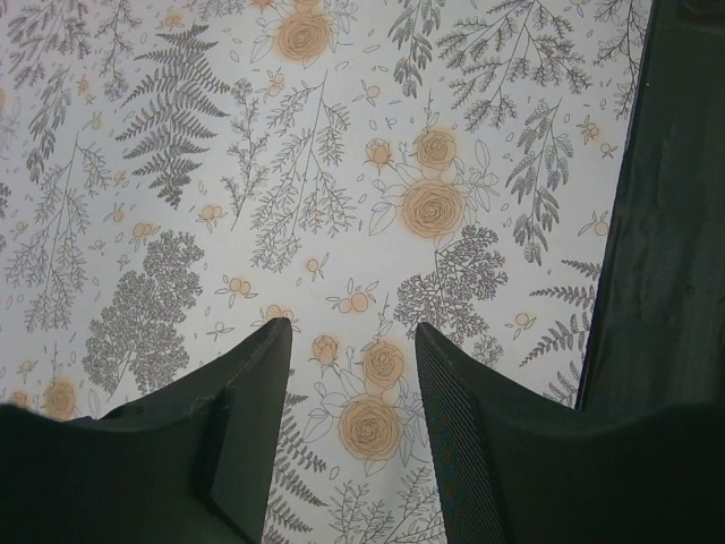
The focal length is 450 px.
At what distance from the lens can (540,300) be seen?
0.269m

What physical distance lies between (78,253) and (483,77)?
33.3 centimetres

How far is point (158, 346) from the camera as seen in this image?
12.68 inches

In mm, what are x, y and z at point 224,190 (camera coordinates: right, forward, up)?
(-96, 331, 63)

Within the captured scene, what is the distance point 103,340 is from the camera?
1.092ft

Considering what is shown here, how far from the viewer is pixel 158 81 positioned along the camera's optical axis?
0.362 m

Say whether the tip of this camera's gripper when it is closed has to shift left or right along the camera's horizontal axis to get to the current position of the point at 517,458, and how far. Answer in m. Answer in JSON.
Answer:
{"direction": "right", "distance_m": 0.022}

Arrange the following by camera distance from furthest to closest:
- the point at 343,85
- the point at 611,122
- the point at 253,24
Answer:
the point at 253,24 → the point at 343,85 → the point at 611,122

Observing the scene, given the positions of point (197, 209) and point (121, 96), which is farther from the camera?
point (121, 96)

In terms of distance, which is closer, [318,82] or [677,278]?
[677,278]

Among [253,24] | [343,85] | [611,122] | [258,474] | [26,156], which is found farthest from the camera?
[26,156]

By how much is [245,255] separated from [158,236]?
76mm

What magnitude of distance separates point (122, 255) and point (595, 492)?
362mm

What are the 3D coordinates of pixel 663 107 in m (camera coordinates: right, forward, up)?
(0.192, 0.272, 0.105)

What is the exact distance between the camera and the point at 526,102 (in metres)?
0.291

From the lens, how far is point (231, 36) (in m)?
0.353

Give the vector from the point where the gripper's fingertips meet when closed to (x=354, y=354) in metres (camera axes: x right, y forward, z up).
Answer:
(0.002, 0.140, -0.033)

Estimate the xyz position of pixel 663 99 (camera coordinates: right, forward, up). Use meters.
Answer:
(0.192, 0.272, 0.110)

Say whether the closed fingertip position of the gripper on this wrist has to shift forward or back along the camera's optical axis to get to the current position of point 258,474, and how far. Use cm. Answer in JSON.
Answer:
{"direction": "back", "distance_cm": 4.3}

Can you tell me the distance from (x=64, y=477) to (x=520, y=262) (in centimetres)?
27.0

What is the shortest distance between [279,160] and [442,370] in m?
0.259

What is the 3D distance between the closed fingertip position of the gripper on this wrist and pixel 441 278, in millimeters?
148

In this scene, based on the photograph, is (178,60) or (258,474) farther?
(178,60)

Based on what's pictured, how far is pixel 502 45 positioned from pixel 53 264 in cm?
37.8

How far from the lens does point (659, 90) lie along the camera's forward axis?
0.274 meters

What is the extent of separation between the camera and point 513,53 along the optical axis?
299 millimetres

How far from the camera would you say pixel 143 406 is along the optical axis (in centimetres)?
7.7
